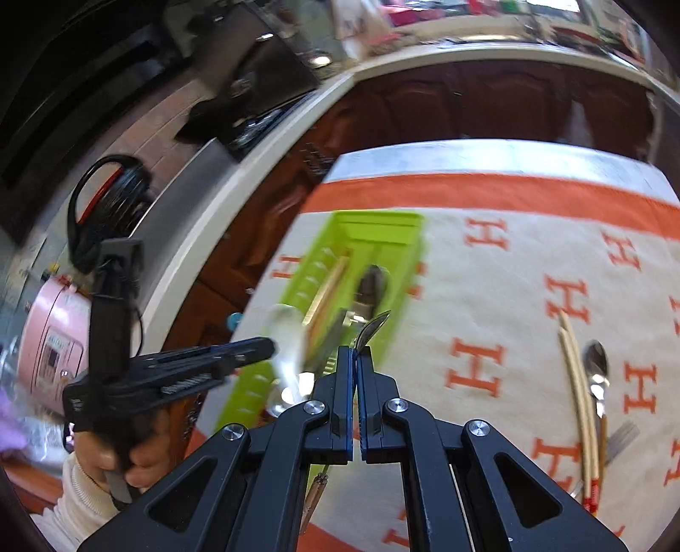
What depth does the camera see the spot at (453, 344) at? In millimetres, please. 214 millimetres.
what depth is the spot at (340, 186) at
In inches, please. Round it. 16 inches.
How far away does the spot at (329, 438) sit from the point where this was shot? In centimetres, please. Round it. 7 centimetres.
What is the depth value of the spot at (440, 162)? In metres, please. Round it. 0.36 metres.
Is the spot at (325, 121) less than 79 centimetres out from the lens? Yes.
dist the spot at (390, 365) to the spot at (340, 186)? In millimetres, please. 312 millimetres.
